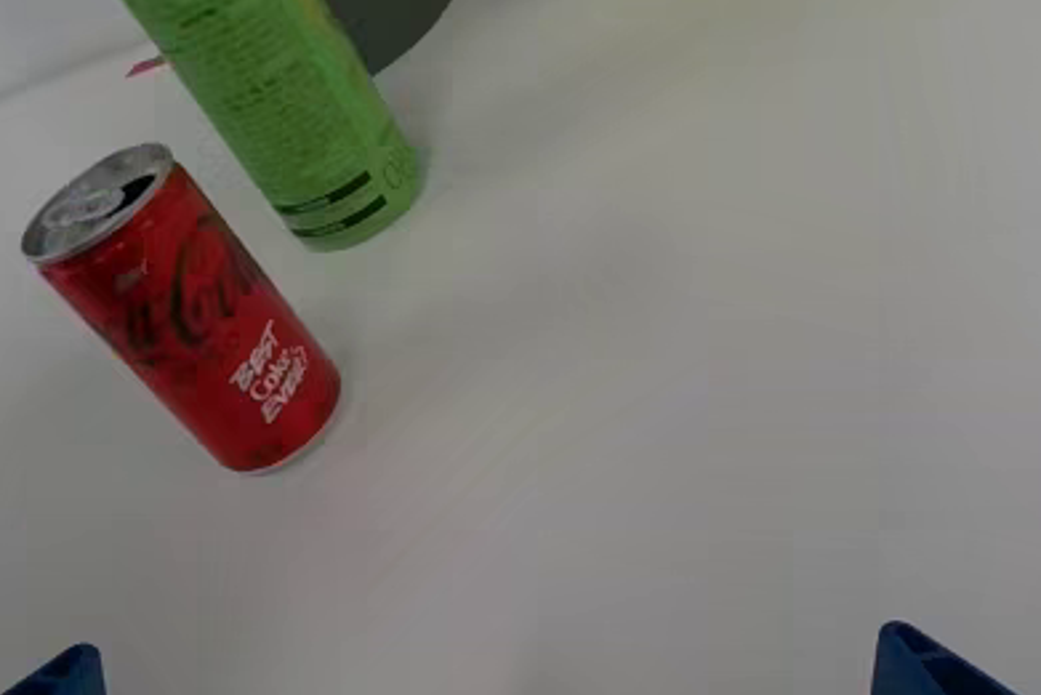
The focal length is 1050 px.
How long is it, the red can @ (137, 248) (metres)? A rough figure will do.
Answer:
0.11
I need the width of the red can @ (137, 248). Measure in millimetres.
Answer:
50
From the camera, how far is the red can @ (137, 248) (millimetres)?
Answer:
298
